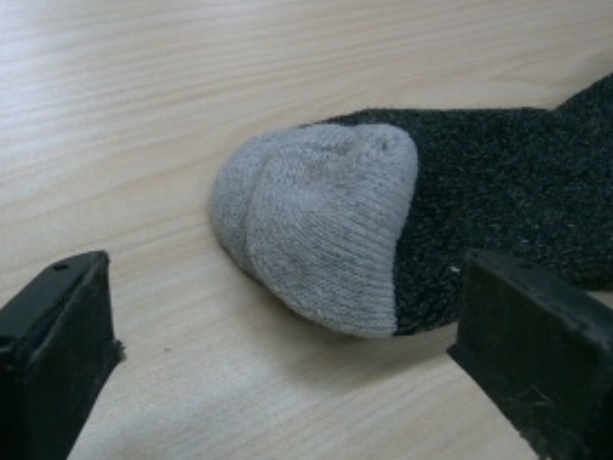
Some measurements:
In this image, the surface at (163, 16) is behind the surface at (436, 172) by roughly 8.4 centimeters.
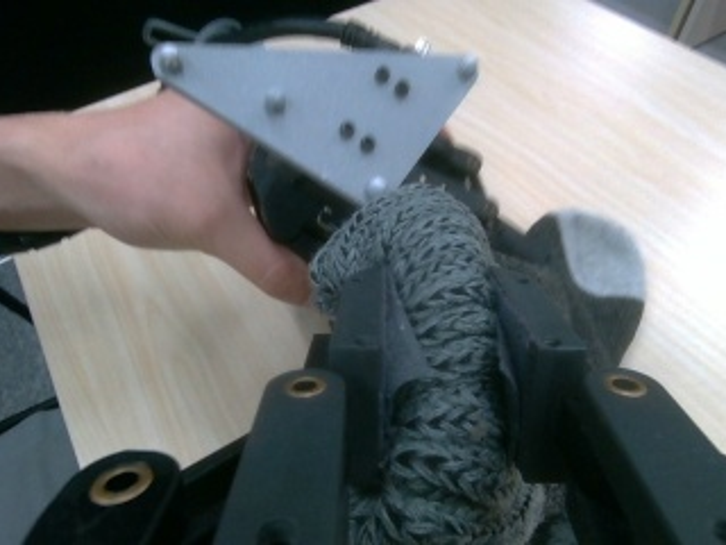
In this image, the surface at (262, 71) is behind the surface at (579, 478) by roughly 7.4 centimeters.
